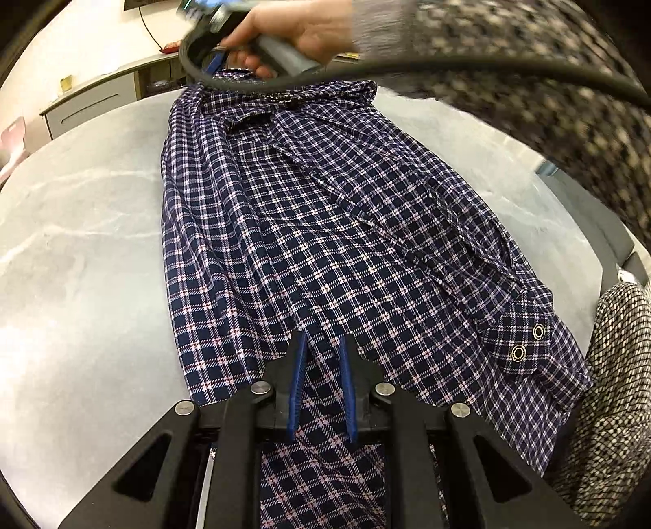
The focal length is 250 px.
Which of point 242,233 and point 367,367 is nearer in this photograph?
point 367,367

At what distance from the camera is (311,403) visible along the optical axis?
0.423 feet

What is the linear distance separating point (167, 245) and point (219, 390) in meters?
0.118

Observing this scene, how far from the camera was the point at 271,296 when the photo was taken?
0.572 feet

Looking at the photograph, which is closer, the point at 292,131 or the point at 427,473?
the point at 427,473

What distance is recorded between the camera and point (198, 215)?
194 millimetres

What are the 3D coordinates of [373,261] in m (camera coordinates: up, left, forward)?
(0.011, -0.041, 0.200)

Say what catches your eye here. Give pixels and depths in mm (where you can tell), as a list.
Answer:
- plaid shirt (326, 228): 217 mm
- grey bench (81, 244)

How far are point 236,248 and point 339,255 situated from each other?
3.20 inches

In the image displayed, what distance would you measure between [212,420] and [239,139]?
0.297 m

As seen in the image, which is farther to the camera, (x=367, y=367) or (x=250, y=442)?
(x=367, y=367)

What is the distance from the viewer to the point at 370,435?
0.066m

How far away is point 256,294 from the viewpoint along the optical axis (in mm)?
174

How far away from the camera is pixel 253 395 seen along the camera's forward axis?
0.247 feet

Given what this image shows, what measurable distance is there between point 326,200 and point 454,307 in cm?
15.2

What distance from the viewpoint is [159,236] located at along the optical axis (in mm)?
180

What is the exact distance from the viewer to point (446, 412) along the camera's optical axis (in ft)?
0.221

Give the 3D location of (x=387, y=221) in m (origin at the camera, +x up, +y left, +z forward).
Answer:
(0.048, -0.058, 0.219)
